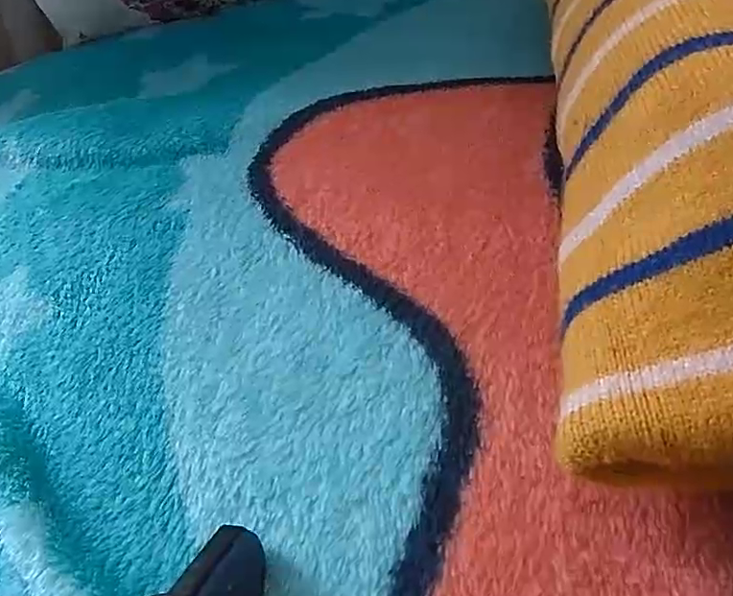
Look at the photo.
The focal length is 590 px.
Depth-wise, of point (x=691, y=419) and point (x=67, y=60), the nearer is point (x=691, y=419).
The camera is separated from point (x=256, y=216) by 186 millimeters.
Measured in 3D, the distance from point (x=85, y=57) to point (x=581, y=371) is 397 millimeters.
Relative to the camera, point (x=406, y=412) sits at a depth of 128 millimeters.
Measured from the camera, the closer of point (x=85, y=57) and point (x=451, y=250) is point (x=451, y=250).
